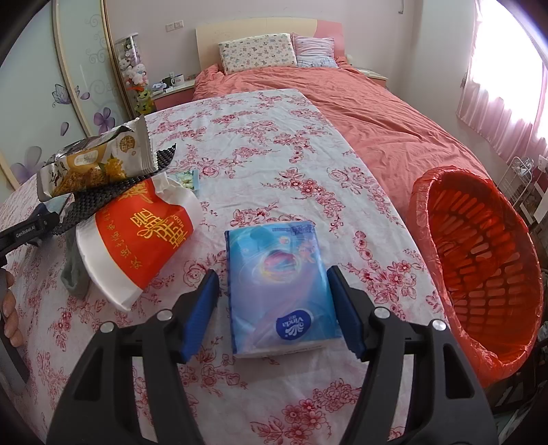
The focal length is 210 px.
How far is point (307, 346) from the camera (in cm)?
8.8
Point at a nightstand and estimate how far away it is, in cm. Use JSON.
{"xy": [179, 94], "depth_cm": 149.2}
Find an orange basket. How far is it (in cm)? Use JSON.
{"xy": [444, 224], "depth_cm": 27.2}
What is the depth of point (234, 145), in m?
0.222
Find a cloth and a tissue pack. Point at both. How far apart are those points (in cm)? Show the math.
Cloth: at (269, 158), depth ≈ 20.3 cm
Tissue pack: at (282, 311), depth ≈ 9.4 cm
Offset across the image ≈ 10.7 cm
Depth offset = 20.3 − 9.4 = 10.9 cm
Distance = √(offset across the image² + depth offset²) = √(10.7² + 10.9²) = 15.3 cm
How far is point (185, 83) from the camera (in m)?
1.553
